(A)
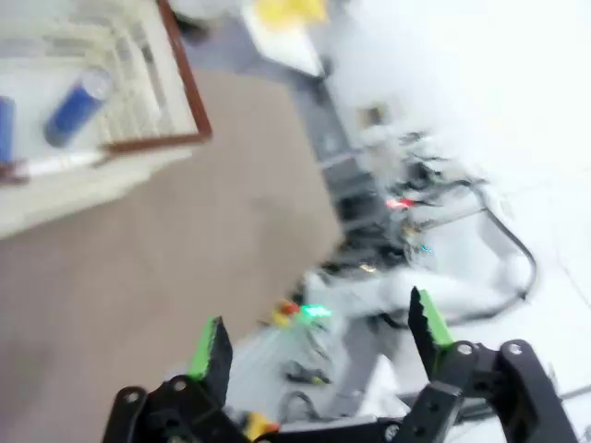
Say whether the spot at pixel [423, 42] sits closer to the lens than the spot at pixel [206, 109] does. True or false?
False.
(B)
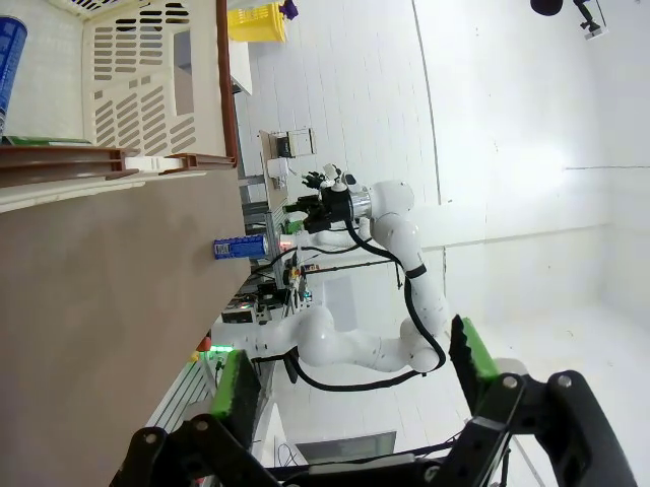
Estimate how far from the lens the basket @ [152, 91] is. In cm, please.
37.3
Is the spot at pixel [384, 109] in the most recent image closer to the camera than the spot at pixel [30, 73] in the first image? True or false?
False.
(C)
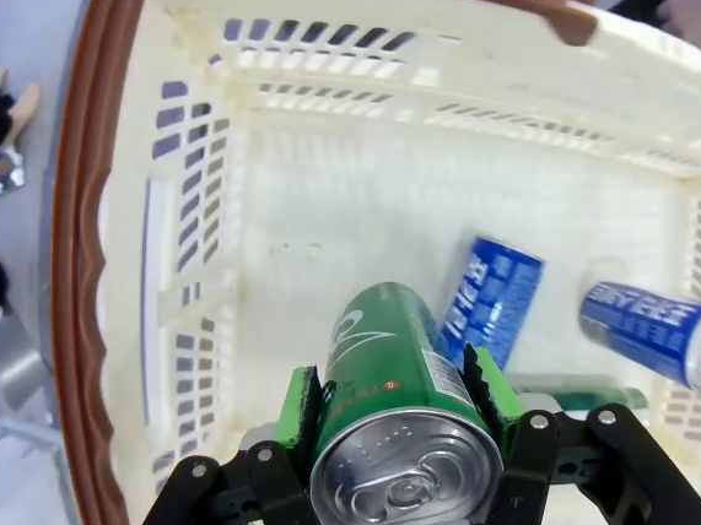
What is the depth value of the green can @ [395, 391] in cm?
10.6
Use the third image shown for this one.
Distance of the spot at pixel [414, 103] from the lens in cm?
25.1
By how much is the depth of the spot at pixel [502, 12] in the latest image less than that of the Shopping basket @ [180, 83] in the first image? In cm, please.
23.7
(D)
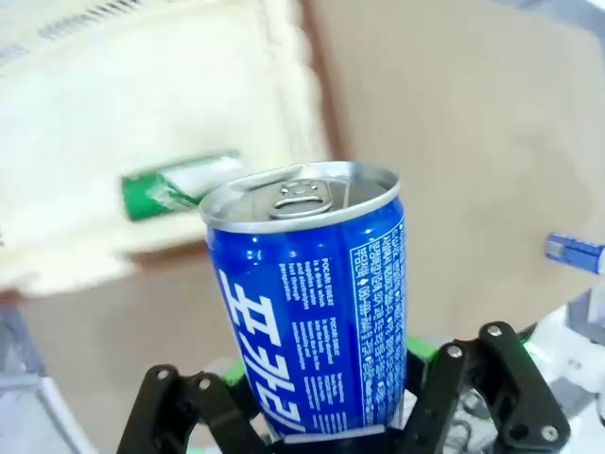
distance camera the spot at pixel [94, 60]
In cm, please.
31.6
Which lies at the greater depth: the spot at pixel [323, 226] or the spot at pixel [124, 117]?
spot at pixel [124, 117]
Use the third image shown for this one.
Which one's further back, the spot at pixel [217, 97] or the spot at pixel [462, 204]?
spot at pixel [462, 204]
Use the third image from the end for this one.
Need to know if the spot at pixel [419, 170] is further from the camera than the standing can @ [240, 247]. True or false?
True.
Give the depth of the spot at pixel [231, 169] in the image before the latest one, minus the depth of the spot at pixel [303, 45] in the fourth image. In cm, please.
-8.8
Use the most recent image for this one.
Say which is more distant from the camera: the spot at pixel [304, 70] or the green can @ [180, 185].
spot at pixel [304, 70]
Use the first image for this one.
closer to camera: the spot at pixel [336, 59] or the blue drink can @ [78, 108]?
blue drink can @ [78, 108]
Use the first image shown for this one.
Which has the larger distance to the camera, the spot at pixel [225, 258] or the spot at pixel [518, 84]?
spot at pixel [518, 84]
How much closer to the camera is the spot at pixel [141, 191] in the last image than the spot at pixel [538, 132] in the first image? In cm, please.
281.2
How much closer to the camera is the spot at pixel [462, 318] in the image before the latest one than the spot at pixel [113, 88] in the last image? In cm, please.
5.3
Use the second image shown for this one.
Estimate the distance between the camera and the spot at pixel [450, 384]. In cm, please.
386.7
